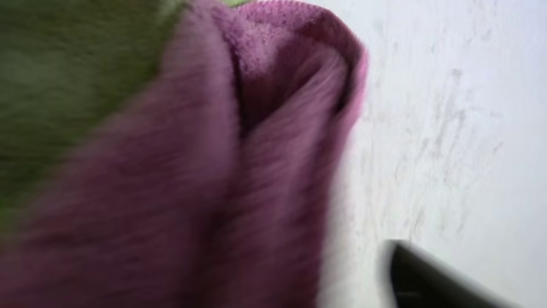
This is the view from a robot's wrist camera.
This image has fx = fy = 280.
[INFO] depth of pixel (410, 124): 236 mm
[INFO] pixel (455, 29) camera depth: 193 mm
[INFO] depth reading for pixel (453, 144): 242 mm
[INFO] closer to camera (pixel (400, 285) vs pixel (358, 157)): pixel (400, 285)
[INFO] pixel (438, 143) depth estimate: 243 mm
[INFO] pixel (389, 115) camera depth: 234 mm
